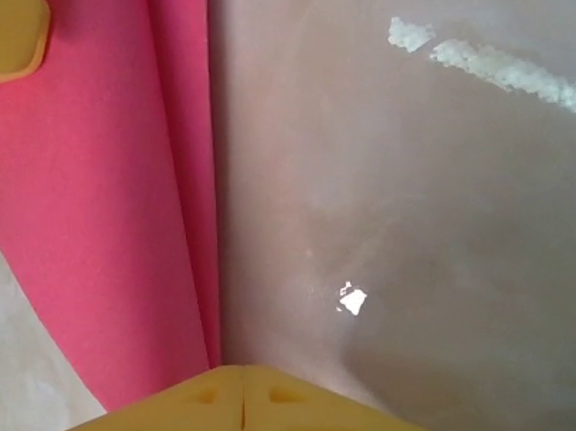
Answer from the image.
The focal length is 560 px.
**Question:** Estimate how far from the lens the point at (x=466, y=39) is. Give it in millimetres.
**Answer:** approx. 84 mm

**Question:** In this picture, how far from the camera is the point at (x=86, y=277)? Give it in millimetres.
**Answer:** approx. 134 mm

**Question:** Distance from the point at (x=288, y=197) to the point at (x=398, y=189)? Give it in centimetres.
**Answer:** approx. 2.3 cm

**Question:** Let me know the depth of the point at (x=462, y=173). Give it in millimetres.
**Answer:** approx. 88 mm

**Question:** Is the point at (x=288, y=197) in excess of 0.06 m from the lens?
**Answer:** yes

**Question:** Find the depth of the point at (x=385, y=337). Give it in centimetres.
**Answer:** approx. 10.0 cm

